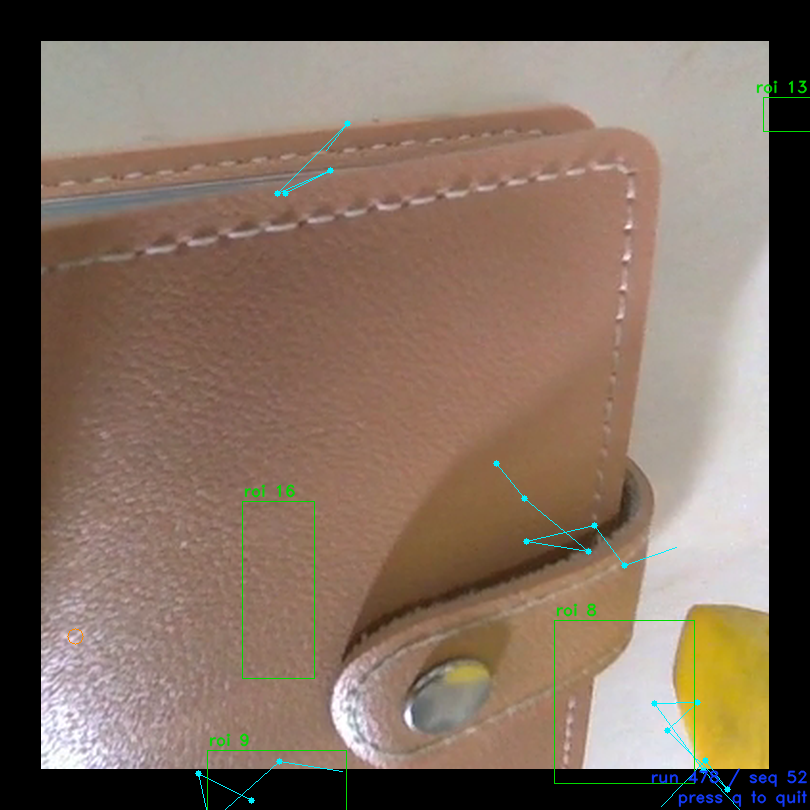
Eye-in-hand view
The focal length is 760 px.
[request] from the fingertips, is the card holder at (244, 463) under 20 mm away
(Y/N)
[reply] N
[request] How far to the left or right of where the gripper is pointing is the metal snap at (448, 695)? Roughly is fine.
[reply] Right 10 mm
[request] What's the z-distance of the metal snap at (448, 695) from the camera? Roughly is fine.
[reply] Roughly 80 mm
